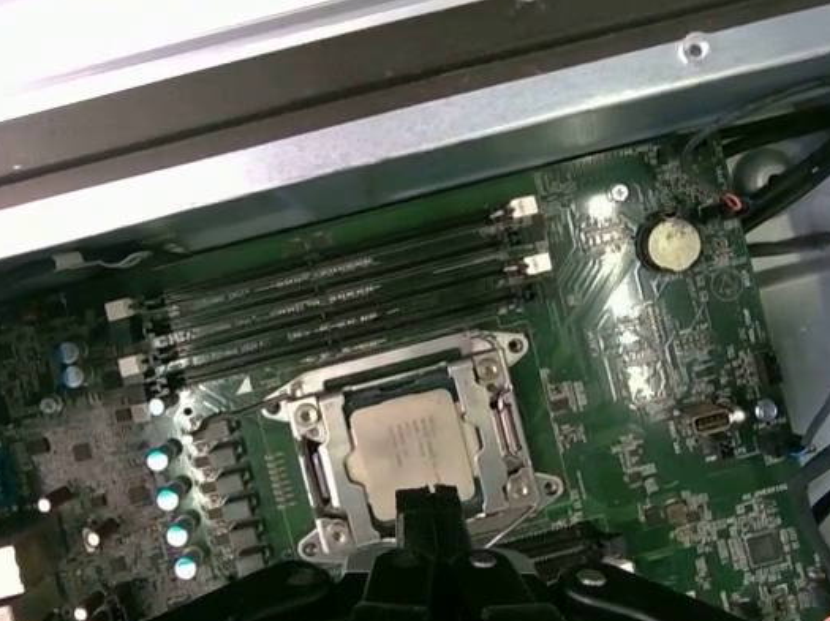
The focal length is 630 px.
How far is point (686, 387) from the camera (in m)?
0.24
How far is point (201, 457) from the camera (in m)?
0.23
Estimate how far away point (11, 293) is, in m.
0.21
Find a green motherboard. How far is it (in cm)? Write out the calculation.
Pixel: (639, 380)
Opposite edges: (60, 526), (779, 381)
Apparent size = sqrt((779 - 60)^2 + (526 - 381)^2) = 733 px
Actual size ≈ 27.7 cm
Distance = focal length * actual size / apparent size = 630 * 27.7 / 733 = 23.8 cm
